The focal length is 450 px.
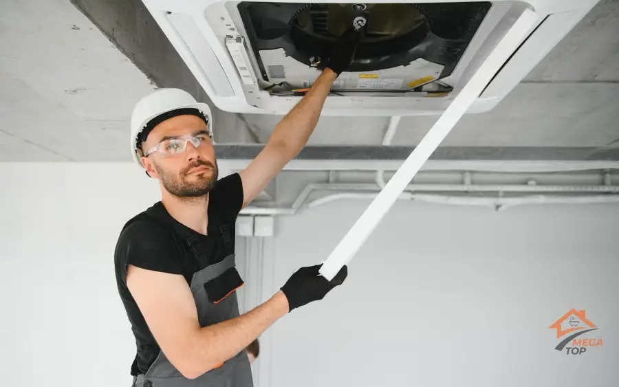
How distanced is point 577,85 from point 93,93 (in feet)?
6.09

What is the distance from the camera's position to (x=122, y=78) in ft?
4.39

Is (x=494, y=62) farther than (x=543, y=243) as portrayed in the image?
No

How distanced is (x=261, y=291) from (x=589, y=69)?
7.82ft

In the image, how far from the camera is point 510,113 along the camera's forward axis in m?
2.25

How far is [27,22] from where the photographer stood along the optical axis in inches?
40.1

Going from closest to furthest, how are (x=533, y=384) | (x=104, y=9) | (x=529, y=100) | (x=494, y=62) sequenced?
(x=494, y=62) → (x=104, y=9) → (x=529, y=100) → (x=533, y=384)

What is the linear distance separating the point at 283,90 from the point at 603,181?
304 centimetres

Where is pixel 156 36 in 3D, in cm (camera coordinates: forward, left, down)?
(138, 47, -48)

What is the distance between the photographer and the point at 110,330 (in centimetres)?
278

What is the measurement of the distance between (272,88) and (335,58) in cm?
19

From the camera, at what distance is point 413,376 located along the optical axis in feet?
10.4

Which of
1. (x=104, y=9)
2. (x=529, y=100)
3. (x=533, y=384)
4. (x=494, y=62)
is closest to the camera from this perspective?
(x=494, y=62)

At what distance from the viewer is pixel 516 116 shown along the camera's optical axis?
2277mm

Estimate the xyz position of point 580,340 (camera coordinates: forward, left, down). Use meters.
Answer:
(3.20, -1.91, 1.04)

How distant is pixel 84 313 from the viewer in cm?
279

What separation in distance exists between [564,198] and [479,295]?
0.89 m

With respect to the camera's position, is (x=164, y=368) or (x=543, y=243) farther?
(x=543, y=243)

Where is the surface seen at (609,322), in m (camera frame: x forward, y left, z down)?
(3.21, -2.13, 0.92)

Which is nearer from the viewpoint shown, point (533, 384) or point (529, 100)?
point (529, 100)

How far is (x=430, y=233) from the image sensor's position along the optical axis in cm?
326

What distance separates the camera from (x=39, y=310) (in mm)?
2807

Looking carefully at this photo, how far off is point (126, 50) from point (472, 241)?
2.75 metres
